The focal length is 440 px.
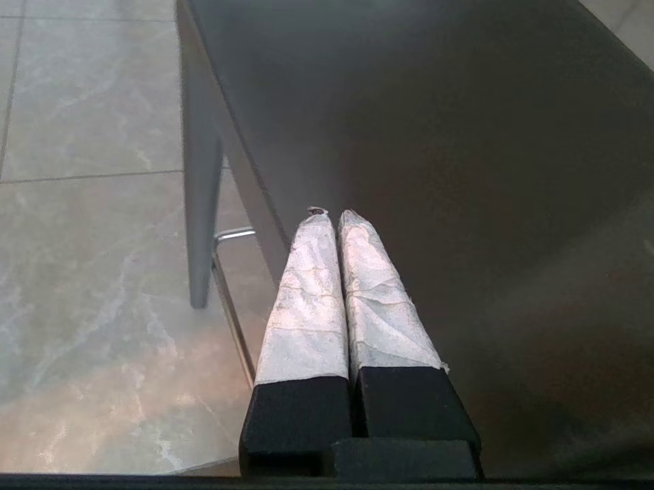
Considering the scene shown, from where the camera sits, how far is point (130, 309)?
0.791 m

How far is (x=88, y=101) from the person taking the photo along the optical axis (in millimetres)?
1076

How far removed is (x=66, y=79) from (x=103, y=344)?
2.493 feet

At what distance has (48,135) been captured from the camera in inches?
38.85

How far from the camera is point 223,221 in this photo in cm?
96.7

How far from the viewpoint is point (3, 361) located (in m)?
0.686

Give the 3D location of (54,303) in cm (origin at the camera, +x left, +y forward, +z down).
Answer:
(49.5, 76.2, 10.7)

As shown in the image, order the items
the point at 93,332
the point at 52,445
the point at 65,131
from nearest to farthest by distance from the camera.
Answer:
the point at 52,445 < the point at 93,332 < the point at 65,131

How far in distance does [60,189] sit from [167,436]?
577 mm

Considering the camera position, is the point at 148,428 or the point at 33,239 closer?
the point at 148,428

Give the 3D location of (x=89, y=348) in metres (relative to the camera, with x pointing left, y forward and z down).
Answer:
(0.412, 0.734, 0.180)

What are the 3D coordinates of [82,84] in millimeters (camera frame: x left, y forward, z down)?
(635, 1106, -418)

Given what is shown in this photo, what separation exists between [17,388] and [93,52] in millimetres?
942

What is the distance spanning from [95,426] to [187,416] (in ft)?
0.471

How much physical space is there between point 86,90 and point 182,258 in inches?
22.77

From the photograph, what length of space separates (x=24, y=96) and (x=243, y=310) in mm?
791

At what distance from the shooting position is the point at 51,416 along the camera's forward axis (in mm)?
659

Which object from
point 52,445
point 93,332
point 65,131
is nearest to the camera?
point 52,445

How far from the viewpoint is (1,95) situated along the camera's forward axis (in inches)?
40.29

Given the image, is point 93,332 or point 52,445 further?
point 93,332

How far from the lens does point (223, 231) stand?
952 millimetres

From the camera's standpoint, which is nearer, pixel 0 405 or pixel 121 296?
pixel 0 405

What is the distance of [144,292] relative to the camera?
820 millimetres
